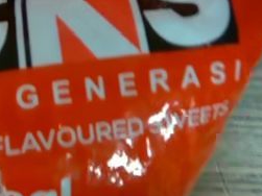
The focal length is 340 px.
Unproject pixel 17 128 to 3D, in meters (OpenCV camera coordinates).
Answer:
(-0.023, 0.006, 0.065)

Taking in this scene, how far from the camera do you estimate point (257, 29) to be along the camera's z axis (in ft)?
0.244

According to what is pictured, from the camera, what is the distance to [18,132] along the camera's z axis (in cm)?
6.5

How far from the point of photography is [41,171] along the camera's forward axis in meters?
0.065

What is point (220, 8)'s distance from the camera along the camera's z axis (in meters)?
0.072

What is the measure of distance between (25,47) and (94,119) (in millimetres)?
20

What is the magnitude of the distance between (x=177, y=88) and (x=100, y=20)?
0.020m

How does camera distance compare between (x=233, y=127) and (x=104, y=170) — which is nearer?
(x=104, y=170)

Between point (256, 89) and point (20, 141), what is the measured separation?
0.073m

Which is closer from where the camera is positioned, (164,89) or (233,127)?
(164,89)

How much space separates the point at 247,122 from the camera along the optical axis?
113 millimetres

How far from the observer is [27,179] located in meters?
0.065

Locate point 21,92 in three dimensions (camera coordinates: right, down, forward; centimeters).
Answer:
(-2.2, -0.1, 6.5)

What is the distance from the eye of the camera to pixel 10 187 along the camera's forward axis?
0.066 metres

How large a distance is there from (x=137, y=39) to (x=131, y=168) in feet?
0.083

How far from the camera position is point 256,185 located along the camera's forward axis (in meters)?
0.126
